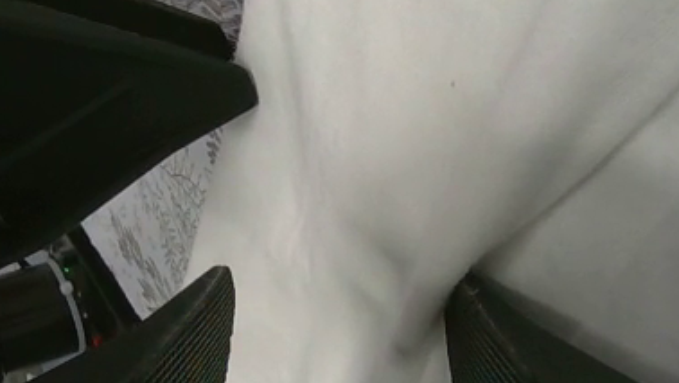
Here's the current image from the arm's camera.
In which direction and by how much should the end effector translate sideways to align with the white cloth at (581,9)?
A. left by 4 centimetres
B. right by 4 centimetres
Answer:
B. right by 4 centimetres
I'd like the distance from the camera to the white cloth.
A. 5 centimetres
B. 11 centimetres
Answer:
B. 11 centimetres
